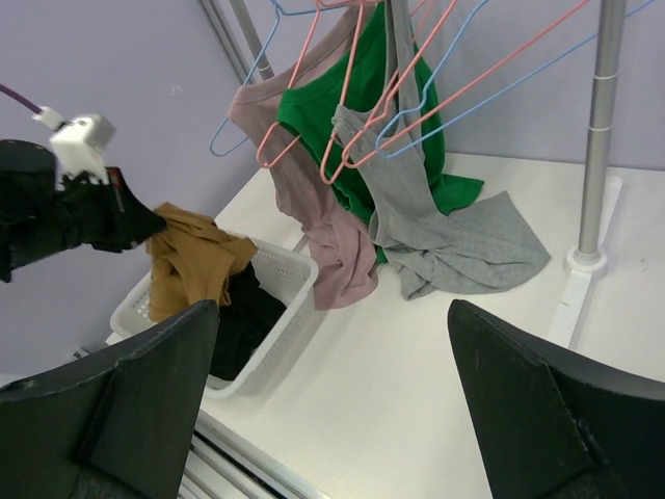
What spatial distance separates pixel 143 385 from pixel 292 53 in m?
0.962

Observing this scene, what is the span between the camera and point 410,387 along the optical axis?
59.1 centimetres

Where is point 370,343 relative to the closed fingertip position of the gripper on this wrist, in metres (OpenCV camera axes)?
(0.056, 0.125, 0.510)

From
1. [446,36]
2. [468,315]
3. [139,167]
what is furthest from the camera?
[139,167]

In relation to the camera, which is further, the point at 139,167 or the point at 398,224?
the point at 139,167

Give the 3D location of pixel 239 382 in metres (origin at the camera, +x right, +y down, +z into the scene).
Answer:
(-0.136, 0.179, 0.566)

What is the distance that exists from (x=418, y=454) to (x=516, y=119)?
2.012 ft

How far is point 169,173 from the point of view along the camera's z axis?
95.3 cm

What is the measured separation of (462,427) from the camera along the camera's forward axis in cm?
53.3

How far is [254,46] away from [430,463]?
658 millimetres

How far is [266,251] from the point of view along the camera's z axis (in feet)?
2.397

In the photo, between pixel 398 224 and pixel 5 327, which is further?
pixel 5 327

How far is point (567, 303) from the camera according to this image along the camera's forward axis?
1.891ft

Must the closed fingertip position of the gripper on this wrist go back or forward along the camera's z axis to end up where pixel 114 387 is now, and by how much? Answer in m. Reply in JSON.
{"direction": "back", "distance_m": 0.069}

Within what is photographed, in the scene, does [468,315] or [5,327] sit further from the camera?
[5,327]

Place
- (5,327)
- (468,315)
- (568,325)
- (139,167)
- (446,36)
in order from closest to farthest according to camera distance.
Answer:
1. (468,315)
2. (568,325)
3. (446,36)
4. (5,327)
5. (139,167)

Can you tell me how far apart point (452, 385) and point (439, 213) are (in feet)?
1.039

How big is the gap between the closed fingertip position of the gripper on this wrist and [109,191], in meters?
0.400

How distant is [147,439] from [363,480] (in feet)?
1.681

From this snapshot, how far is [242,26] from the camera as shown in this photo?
61.7 centimetres

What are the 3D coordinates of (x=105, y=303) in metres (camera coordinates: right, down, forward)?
(-0.516, 0.109, 0.901)

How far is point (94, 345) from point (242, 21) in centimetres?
74.4

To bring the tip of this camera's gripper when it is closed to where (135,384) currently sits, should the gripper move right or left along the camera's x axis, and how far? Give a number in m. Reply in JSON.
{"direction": "left", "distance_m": 0.042}

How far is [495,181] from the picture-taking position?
800 millimetres

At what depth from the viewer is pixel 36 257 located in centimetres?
40.0

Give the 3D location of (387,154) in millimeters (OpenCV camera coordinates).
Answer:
(72, -142, 582)

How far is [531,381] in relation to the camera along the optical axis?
0.087 m
